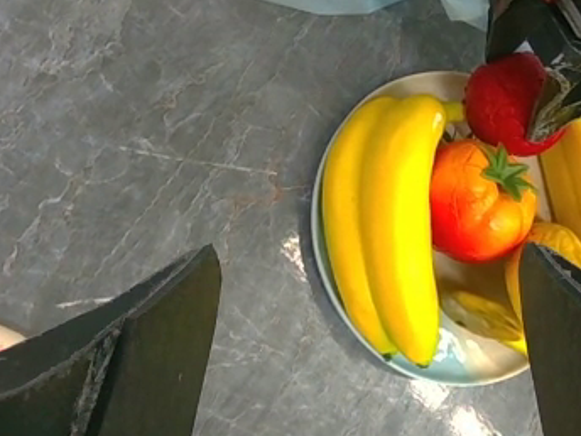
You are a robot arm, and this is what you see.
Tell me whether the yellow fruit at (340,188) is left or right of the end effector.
left
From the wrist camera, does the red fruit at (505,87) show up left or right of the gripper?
right
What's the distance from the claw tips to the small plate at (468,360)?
30.0 cm
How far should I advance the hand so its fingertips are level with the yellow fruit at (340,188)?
16.1 cm
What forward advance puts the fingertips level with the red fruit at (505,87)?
21.7 cm
